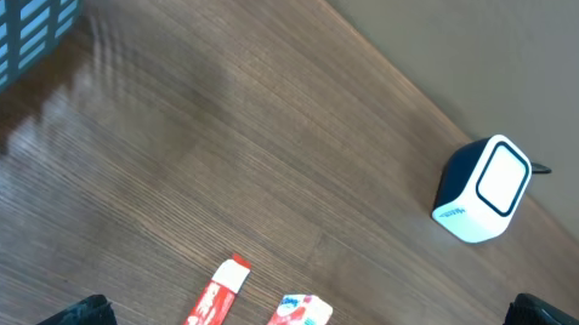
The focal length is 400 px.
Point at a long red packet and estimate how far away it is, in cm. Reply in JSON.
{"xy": [203, 323], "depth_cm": 33.2}
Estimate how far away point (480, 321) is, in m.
0.52
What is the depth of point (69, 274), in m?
0.30
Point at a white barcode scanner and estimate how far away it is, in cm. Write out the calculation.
Pixel: (486, 177)
Endpoints: (456, 236), (505, 138)
Span in pixels = sqrt((505 - 456)**2 + (236 - 138)**2) = 110 px
Real span ~ 14.2 cm
Depth = focal length * real span / span in pixels = 400 * 14.2 / 110 = 51.6 cm
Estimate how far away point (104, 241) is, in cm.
31.6
